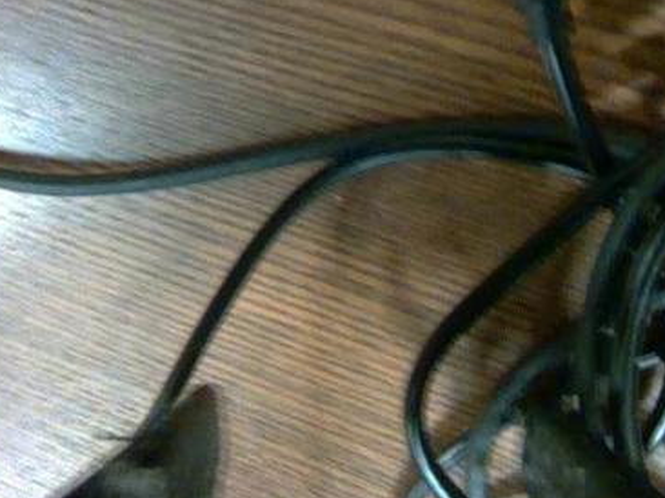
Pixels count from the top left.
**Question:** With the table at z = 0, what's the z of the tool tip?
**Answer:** approx. 1.6 centimetres

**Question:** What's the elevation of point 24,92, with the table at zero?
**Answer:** approx. 0.0 centimetres

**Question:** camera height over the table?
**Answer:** approx. 9.1 centimetres

